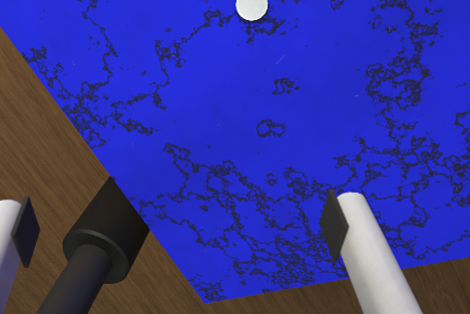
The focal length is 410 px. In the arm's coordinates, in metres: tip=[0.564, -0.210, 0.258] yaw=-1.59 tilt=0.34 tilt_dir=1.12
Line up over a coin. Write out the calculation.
Coin: pixel (252, 4)
Spot straight below the gripper: (264, 18)
Gap right in the picture ≈ -0.010 m
Gap up in the picture ≈ 0.011 m
Picture right, in the arm's axes = (cos(yaw), sin(yaw)) = (cos(-1.59), sin(-1.59)) = (-0.019, -1.000)
Picture up, in the arm's axes = (-sin(yaw), cos(yaw)) = (1.000, -0.019)
Move = gap right * picture right + gap up * picture up = -0.010 * (-0.019, -1.000) + 0.011 * (1.000, -0.019) = (0.011, 0.010) m
New position = tip + move = (0.564, -0.210) + (0.011, 0.010) = (0.575, -0.200) m
Length of the move = sqrt(0.011^2 + 0.010^2) = 0.015 m
Lined up before moving (within 0.02 m)? 0.015 < 0.02, so yes
